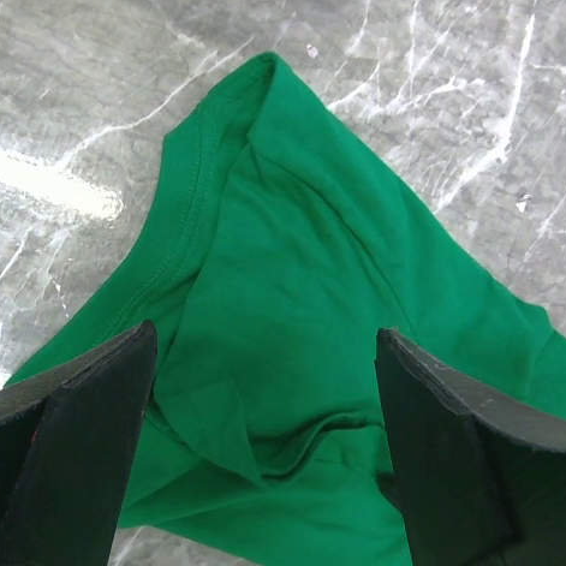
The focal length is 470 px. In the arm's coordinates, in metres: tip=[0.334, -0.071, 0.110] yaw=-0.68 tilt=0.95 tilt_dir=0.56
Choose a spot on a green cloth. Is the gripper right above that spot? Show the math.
Green cloth: at (283, 246)
Spot straight below the gripper: (197, 314)
Gap right in the image ≈ 0.043 m
Gap up in the image ≈ 0.034 m
Image right, in the arm's axes = (cos(yaw), sin(yaw)) = (cos(-0.68), sin(-0.68)) = (0.778, -0.629)
Image up, in the arm's axes = (-sin(yaw), cos(yaw)) = (0.629, 0.778)
Move = gap right × image right + gap up × image up = 0.043 × (0.778, -0.629) + 0.034 × (0.629, 0.778) = (0.055, -0.001) m
Target = tip + move = (0.334, -0.071) + (0.055, -0.001) = (0.389, -0.072) m
Length of the move = √(0.055² + (-0.001)²) = 0.055 m
Lined up (within 0.02 m)? 0.055 ≥ 0.02, so no
